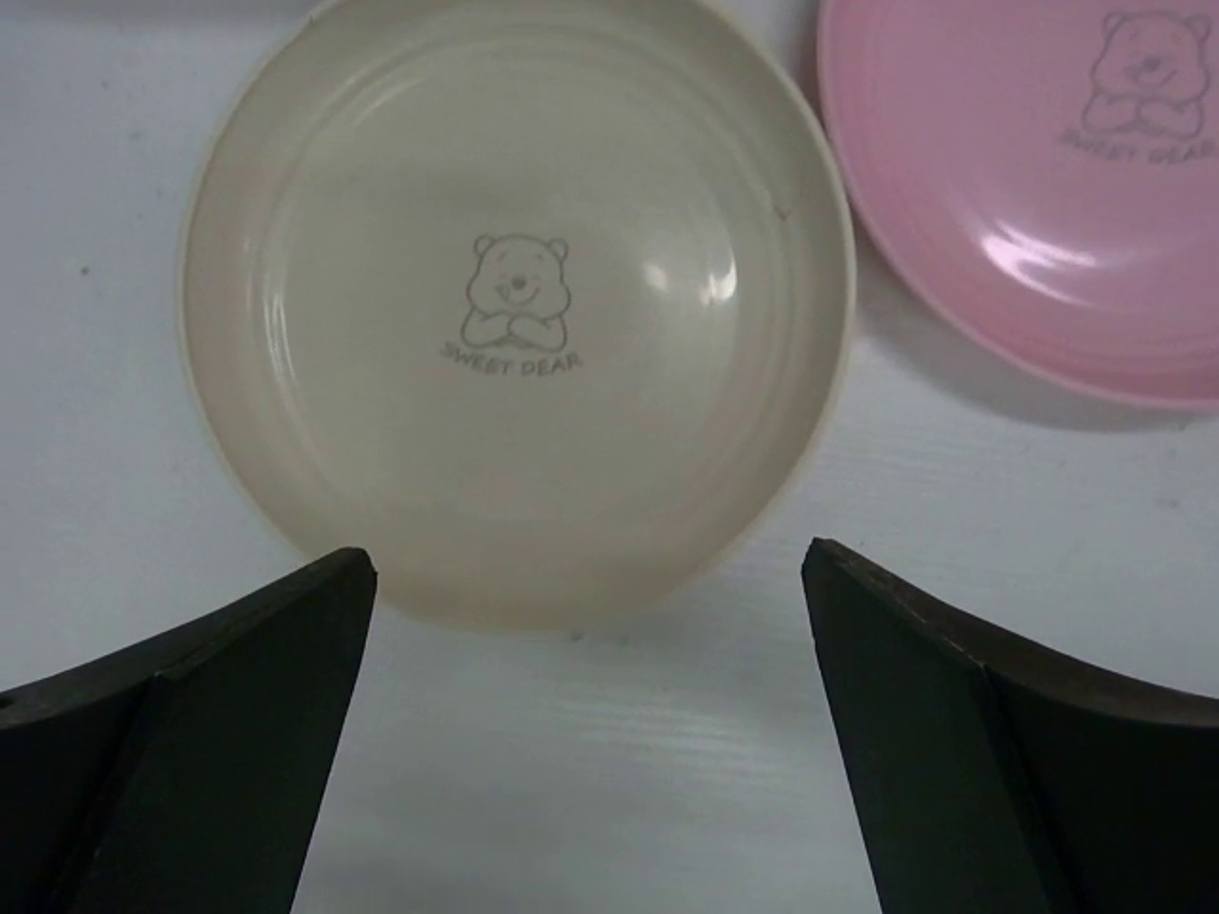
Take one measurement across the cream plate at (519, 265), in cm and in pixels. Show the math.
True span ≈ 20.4 cm
Opposite edges: (183, 314), (850, 314)
Span in pixels = 850 - 183 = 667 px
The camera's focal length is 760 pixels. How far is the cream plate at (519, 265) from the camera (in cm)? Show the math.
Distance = focal length · true span / span in pixels = 760 · 20.4 / 667 = 23.2 cm
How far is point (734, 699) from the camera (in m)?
0.240
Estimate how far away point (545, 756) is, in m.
0.245
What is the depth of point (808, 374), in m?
0.226
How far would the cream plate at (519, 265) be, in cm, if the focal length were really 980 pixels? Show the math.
Distance = focal length · true span / span in pixels = 980 · 20.4 / 667 = 30.0 cm
